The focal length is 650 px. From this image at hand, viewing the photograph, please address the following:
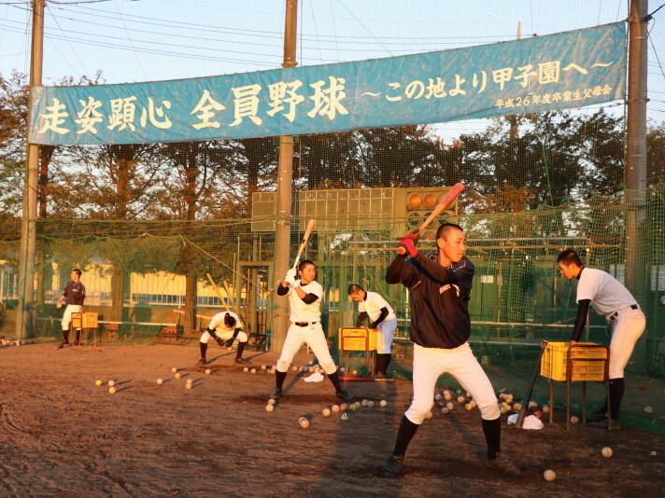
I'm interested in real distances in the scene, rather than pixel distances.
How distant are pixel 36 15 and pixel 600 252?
1580cm

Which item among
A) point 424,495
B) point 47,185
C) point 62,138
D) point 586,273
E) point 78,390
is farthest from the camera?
point 47,185

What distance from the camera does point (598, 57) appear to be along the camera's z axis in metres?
12.2

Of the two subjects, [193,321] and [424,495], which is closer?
[424,495]

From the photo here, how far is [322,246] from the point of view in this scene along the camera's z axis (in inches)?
546

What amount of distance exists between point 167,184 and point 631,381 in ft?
50.7

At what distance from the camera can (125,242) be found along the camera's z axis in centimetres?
1663

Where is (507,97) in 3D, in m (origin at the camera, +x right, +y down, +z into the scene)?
(3.52, -3.05, 13.08)

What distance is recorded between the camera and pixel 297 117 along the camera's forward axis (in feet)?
48.9

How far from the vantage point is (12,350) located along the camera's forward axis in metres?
15.3

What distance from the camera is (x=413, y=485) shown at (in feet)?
17.2

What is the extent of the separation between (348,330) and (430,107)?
18.2 ft

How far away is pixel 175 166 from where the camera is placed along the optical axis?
71.8 feet

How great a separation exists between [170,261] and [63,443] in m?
10.2

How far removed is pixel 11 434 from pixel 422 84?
412 inches

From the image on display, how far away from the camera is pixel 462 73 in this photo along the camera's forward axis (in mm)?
13557

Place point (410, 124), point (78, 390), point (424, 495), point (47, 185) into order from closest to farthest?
point (424, 495) < point (78, 390) < point (410, 124) < point (47, 185)

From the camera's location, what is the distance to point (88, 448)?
6199mm

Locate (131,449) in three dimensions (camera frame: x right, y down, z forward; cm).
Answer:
(-193, 193, 618)

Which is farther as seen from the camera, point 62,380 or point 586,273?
point 62,380

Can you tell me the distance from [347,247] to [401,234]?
4.02 feet

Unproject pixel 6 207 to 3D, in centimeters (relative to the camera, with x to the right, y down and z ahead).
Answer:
(-981, -125, 1932)
